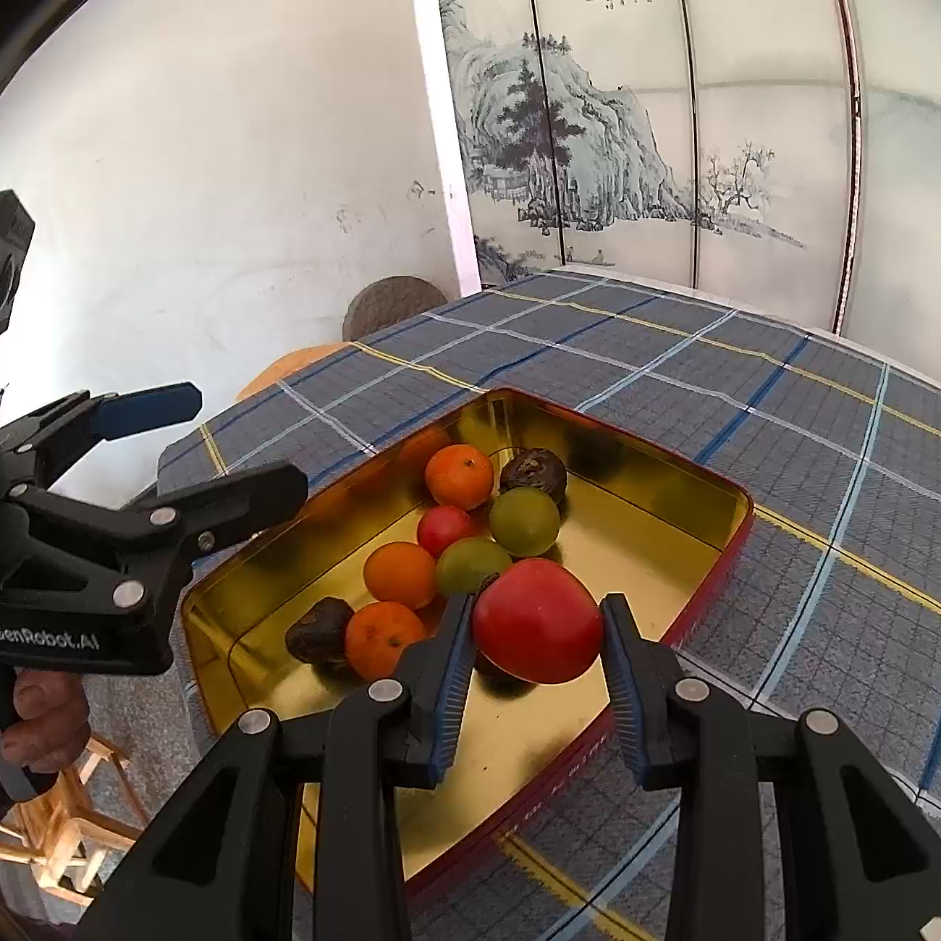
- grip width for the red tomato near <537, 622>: 0.032 metres
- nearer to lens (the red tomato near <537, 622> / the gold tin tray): The red tomato
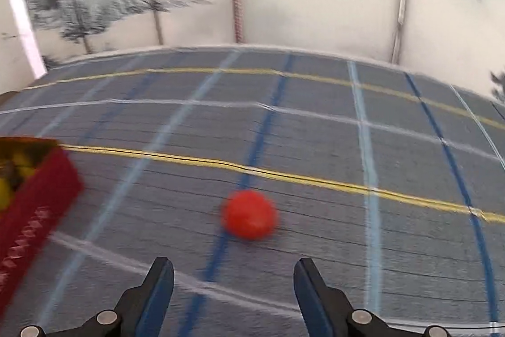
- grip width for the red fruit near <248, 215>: 0.035 metres
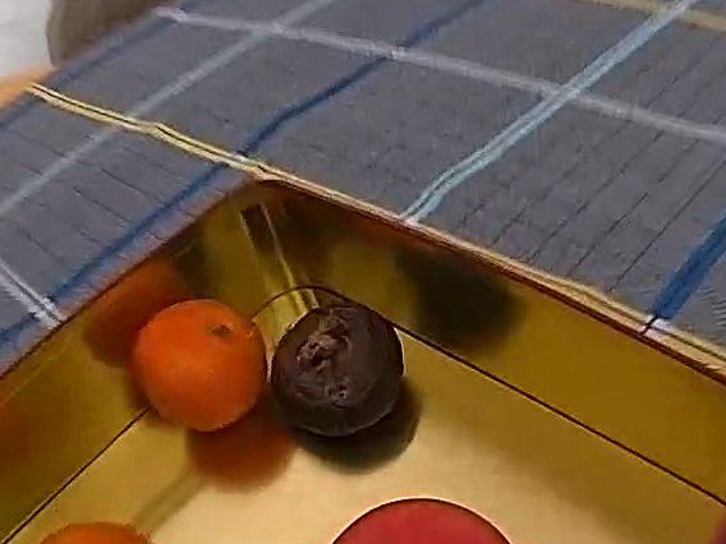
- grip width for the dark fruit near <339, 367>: 0.037 metres
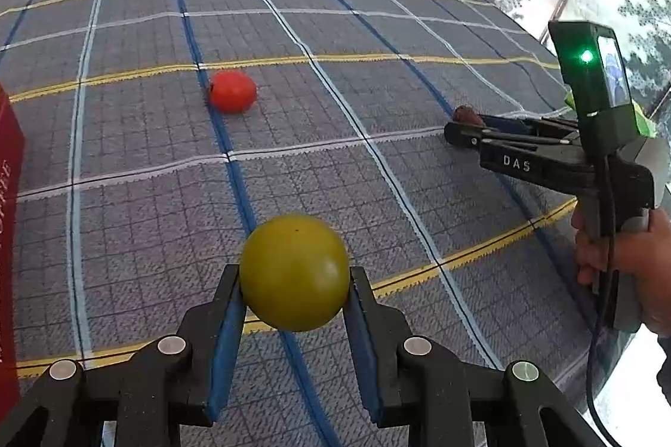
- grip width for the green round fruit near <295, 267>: 0.032 metres
